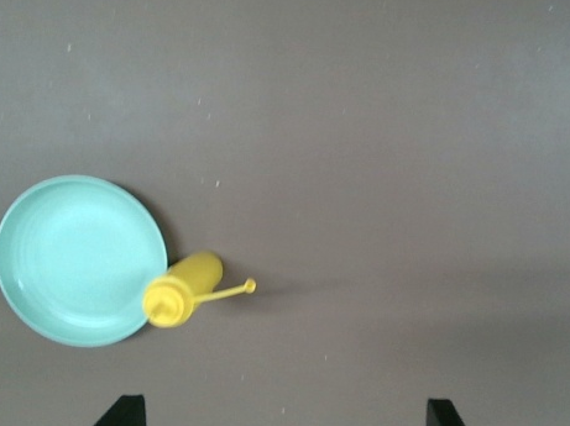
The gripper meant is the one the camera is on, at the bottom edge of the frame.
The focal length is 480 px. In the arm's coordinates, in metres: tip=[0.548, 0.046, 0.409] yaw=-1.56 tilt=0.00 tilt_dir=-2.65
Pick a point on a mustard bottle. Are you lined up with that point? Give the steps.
Mustard bottle: at (182, 294)
Where the gripper would land: (309, 245)
Offset right in the image ≈ -0.112 m
Offset up in the image ≈ -0.023 m
Image right, in the arm's axes = (cos(yaw), sin(yaw)) = (cos(-1.56), sin(-1.56)) = (0.011, -1.000)
Image up, in the arm's axes = (-sin(yaw), cos(yaw)) = (1.000, 0.011)
Move = offset right × image right + offset up × image up = -0.112 × (0.011, -1.000) + (-0.023) × (1.000, 0.011) = (-0.024, 0.112) m
Goal = tip + move = (0.548, 0.046) + (-0.024, 0.112) = (0.524, 0.158) m
Length of the move = √((-0.024)² + 0.112²) = 0.115 m
Lined up (within 0.02 m)? 0.115 ≥ 0.02, so no
